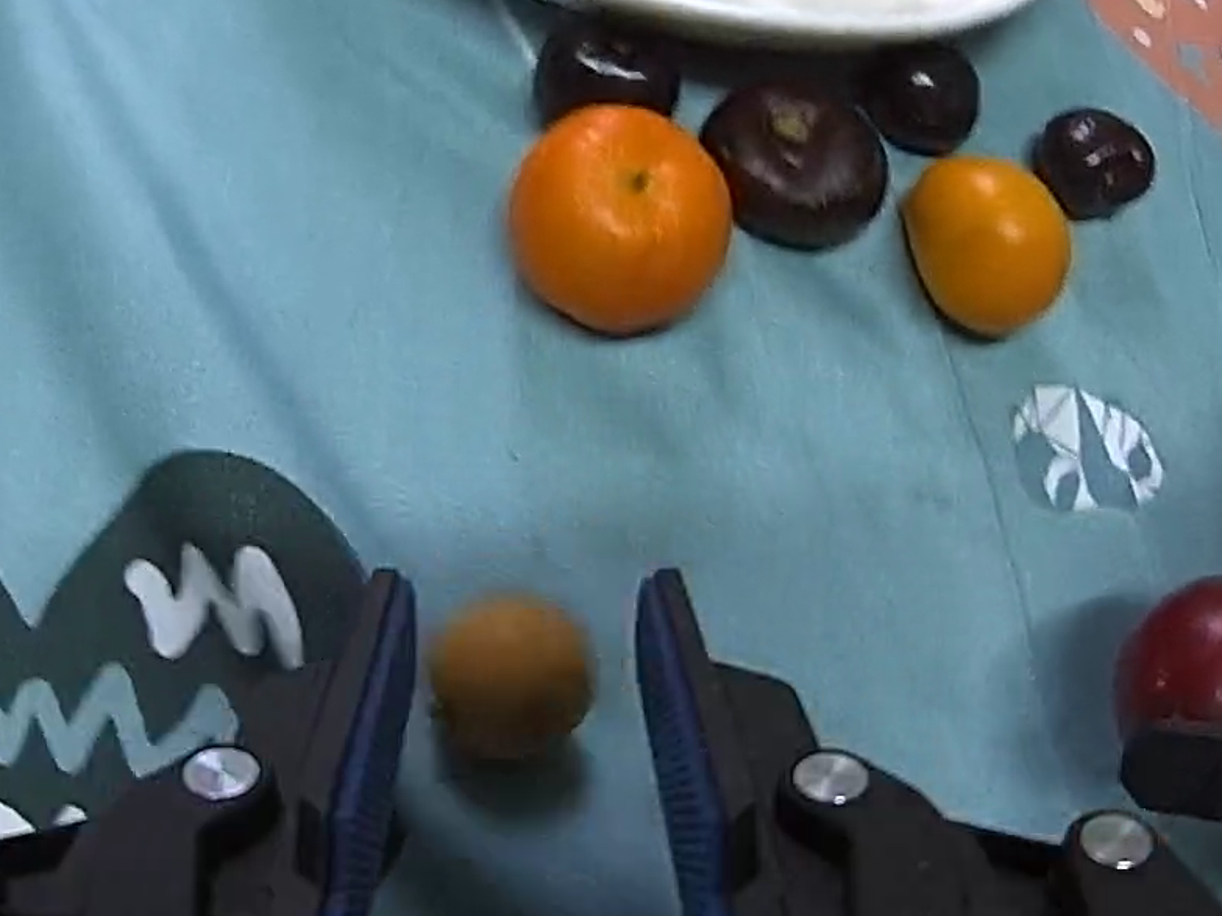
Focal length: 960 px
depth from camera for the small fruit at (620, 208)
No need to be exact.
Approx. 18 centimetres
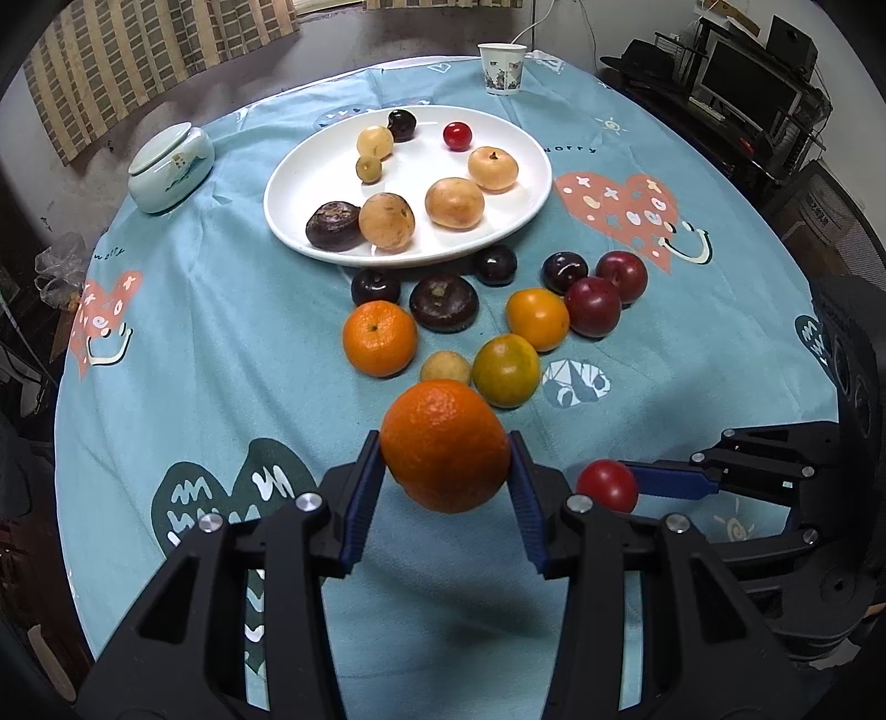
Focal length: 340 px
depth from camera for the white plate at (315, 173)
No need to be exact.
Approx. 29 centimetres
